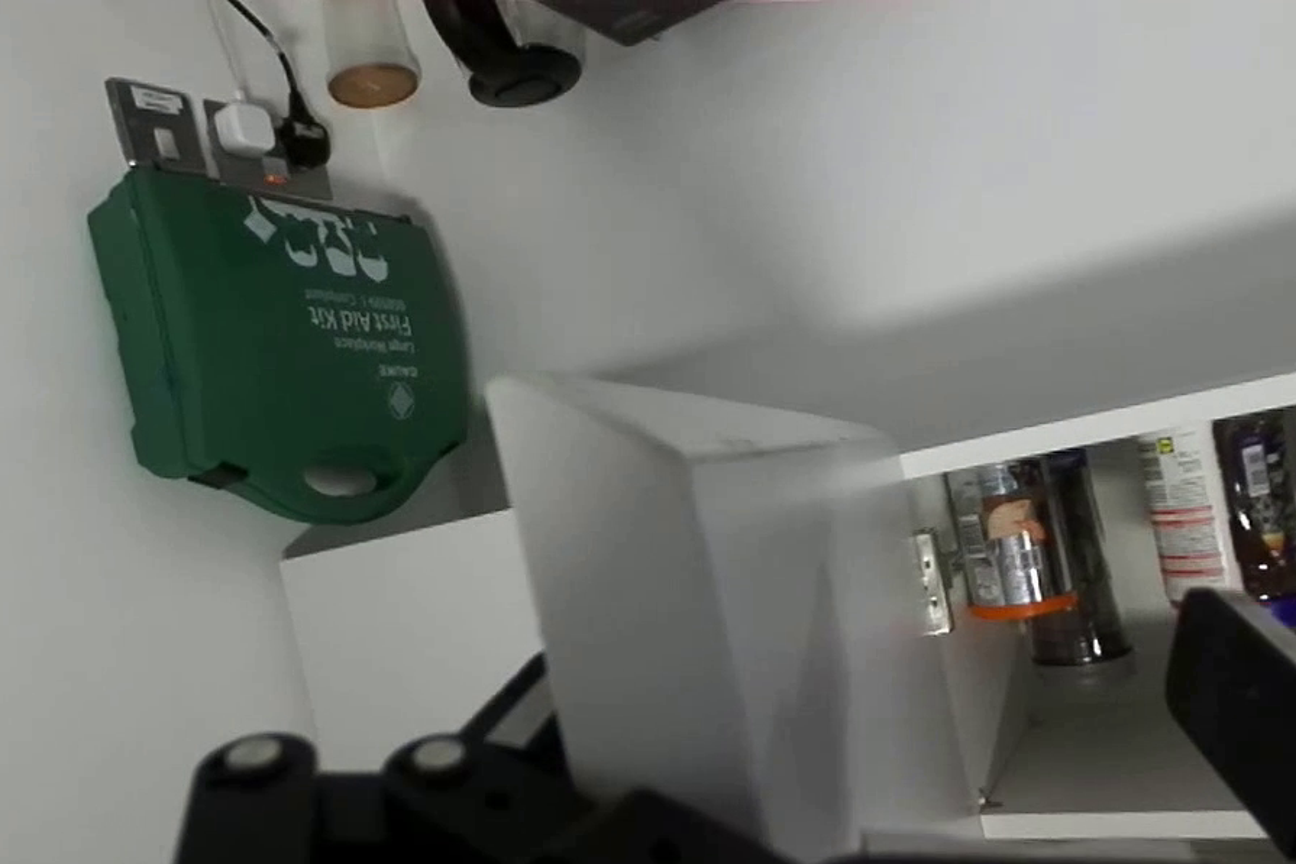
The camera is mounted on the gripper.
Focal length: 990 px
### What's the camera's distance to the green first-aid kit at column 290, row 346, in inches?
About 35.4 in.

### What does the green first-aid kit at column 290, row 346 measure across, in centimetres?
About 35.8 cm.

